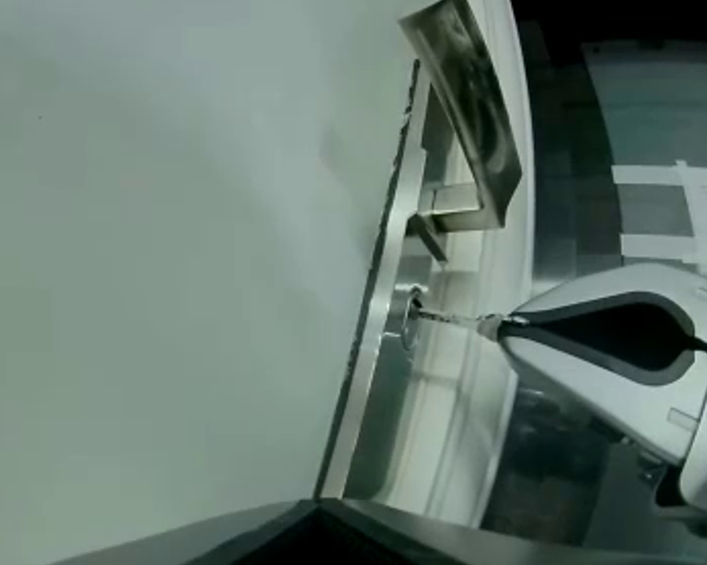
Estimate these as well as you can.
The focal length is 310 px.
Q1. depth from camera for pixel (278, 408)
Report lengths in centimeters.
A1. 11.5 centimeters.

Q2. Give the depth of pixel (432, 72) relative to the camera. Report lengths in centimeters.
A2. 11.4 centimeters.

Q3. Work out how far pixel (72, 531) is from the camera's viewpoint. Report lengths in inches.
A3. 1.9 inches.

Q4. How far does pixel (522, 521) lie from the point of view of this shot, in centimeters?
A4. 39.0 centimeters.

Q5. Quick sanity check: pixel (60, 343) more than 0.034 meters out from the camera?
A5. Yep.

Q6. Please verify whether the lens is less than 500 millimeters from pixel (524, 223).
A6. Yep.

